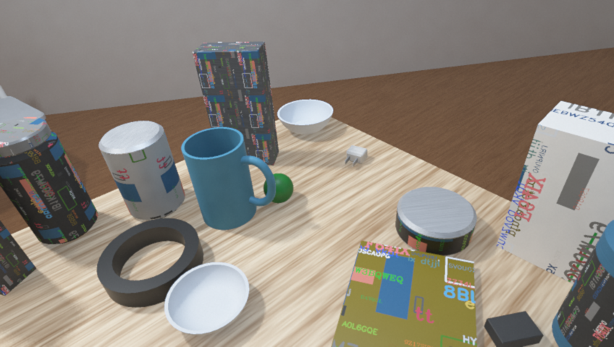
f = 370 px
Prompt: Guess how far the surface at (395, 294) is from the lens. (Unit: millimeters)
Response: Around 355mm.

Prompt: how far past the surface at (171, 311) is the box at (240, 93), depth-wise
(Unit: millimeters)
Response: Around 149mm.

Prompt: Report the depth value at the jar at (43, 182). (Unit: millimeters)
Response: Around 403mm.

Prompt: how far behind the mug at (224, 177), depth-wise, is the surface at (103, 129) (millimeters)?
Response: Around 2026mm.

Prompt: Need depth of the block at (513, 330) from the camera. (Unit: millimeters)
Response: Around 313mm.

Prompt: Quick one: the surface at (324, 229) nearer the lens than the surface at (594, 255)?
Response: No.

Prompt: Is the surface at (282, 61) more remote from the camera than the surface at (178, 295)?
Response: Yes.

